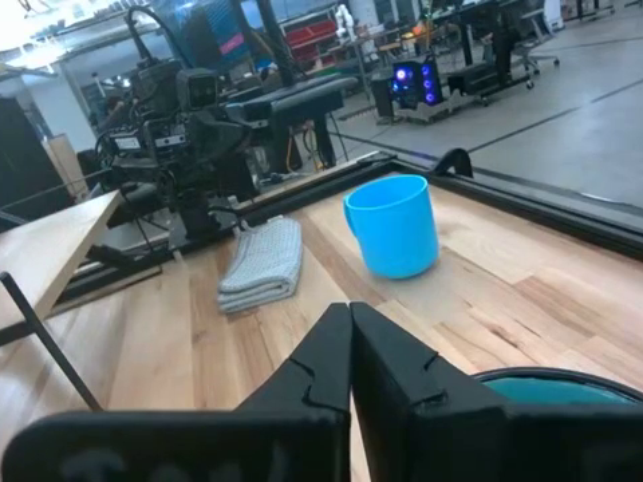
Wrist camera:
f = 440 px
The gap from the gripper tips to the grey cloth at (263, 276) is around 40.5 centimetres.
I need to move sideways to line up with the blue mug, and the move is 6.9 centimetres to the right.
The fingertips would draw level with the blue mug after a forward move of 30.9 centimetres.
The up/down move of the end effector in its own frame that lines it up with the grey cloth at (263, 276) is 15.9 centimetres down.
